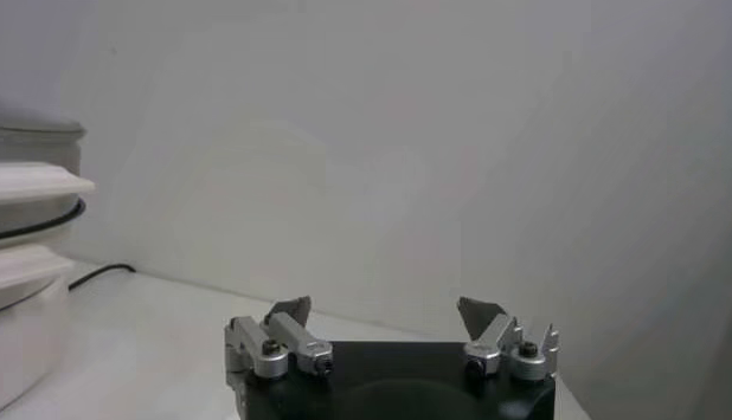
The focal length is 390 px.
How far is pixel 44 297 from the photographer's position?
320 mm

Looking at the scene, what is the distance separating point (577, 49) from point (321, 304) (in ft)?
1.577

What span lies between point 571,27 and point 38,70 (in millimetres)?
753

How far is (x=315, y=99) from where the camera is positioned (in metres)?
0.531

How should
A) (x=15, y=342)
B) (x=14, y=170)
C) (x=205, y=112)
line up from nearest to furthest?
1. (x=14, y=170)
2. (x=15, y=342)
3. (x=205, y=112)

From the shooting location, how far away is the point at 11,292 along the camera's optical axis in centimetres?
28.4

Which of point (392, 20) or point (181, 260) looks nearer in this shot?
point (392, 20)

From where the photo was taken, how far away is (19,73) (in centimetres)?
58.8

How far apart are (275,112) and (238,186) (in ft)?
0.391

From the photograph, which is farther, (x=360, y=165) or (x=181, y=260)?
(x=181, y=260)

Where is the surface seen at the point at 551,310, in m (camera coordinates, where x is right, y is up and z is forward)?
(0.255, -0.138, 0.528)

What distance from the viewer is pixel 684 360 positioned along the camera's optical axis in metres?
0.513

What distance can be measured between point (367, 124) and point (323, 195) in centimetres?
11.6

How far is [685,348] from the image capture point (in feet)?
1.673

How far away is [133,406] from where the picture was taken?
337mm

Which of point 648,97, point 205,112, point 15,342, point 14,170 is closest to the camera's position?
point 14,170

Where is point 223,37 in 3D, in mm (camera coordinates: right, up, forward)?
(-198, 239, 537)

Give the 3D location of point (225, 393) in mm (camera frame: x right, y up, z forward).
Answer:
(-137, -179, 375)

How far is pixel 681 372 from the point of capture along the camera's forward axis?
1.692 ft

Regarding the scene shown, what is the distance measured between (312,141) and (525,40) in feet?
0.993

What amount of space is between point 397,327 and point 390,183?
0.209 m

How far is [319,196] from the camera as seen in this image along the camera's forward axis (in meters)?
0.550

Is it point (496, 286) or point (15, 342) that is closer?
point (15, 342)
